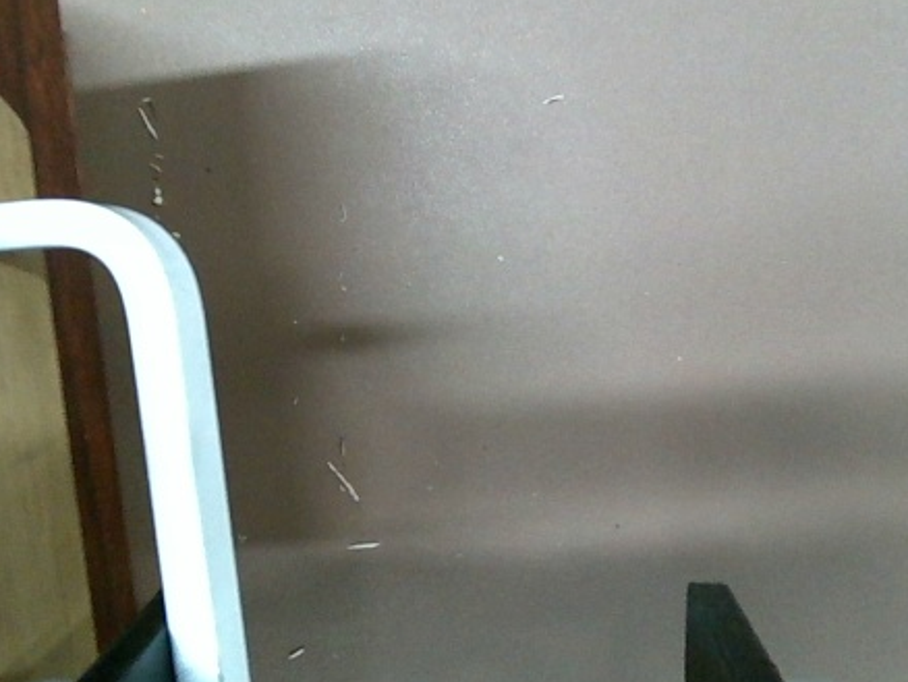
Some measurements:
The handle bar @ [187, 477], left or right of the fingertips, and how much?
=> 40 mm to the left.
